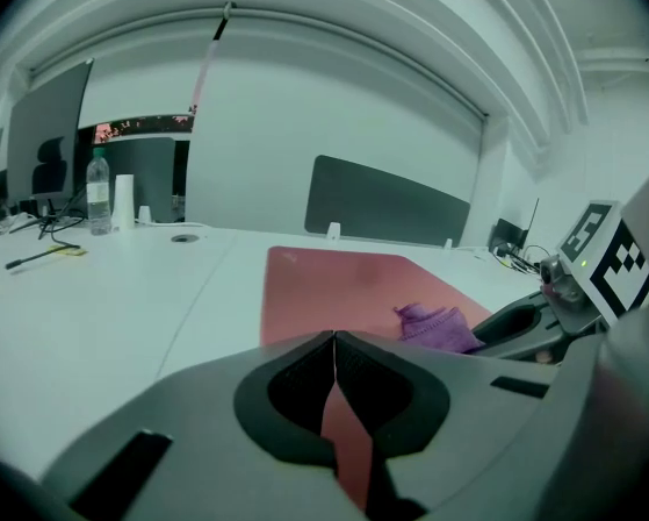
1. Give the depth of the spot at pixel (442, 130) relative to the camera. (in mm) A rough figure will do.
About 762 mm.
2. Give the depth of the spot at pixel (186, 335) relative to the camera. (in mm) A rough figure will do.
About 144 mm.
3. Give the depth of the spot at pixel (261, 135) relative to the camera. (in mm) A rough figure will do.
About 596 mm.
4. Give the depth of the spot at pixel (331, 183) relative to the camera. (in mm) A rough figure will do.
About 488 mm.
